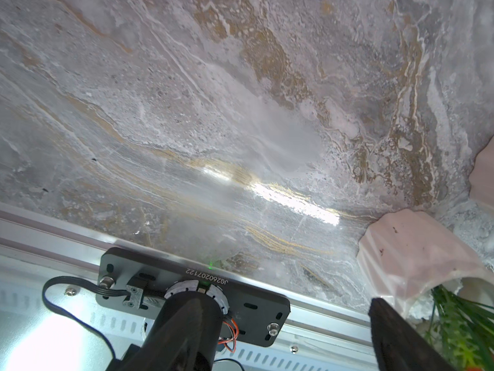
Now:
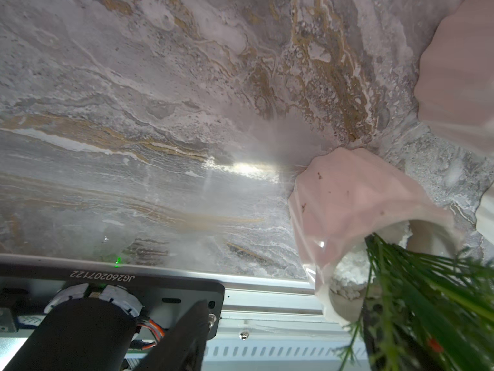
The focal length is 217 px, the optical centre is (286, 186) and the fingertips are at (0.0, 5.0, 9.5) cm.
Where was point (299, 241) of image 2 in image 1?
[375, 276]
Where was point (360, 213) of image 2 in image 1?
[436, 266]
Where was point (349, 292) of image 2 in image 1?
[410, 324]
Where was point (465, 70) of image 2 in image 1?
out of view
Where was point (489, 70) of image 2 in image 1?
out of view
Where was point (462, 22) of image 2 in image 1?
out of view
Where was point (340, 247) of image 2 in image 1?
[421, 287]
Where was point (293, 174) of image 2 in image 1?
[366, 222]
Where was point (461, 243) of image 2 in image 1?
out of view
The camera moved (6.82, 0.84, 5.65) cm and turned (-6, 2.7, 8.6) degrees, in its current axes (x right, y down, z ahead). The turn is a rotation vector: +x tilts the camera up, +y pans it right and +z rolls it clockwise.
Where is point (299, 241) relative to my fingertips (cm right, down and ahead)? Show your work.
In image 1: (375, 276)
Lens distortion: small
With the camera's turn undone = (375, 276) rotated by (6, -2.7, -8.6) degrees = (371, 236)
Parallax in x = 371 - 299 = 72 px
Pixels from centre = 371 - 286 = 85 px
Depth = (focal length * move right - pixels from centre * move ahead) / parallax = (217 * 6.82 - 85 * 5.65) / 72 = (1479.94 - 480.25) / 72 = 999.69 / 72 = 13.9 cm
Right of the camera ~ 0.8 cm
Down from the camera ~ 3.3 cm
From the fingertips = (right, down, depth) - fingertips = (0.8, 3.3, 13.9) - (0.0, 5.0, 9.5) = (0.8, -1.7, 4.4) cm
Would the fingertips close on that exact spot? no
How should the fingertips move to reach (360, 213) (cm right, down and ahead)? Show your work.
In image 1: (436, 266)
Lens distortion: small
With the camera's turn undone = (436, 266) rotated by (6, -2.7, -8.6) degrees = (426, 218)
Parallax in x = 426 - 360 = 66 px
Pixels from centre = 426 - 286 = 140 px
Depth = (focal length * move right - pixels from centre * move ahead) / parallax = (217 * 6.82 - 140 * 5.65) / 66 = (1479.94 - 791) / 66 = 688.94 / 66 = 10.4 cm
Right of the camera = (x - centre x) * depth / focal length = (360 - 286) * 10.4 / 217 = 3.5 cm
Down from the camera = (y - centre y) * depth / focal length = (213 - 186) * 10.4 / 217 = 1.3 cm
From the fingertips = (right, down, depth) - fingertips = (3.5, 1.3, 10.4) - (0.0, 5.0, 9.5) = (3.5, -3.7, 0.9) cm
Would the fingertips close on that exact spot? no
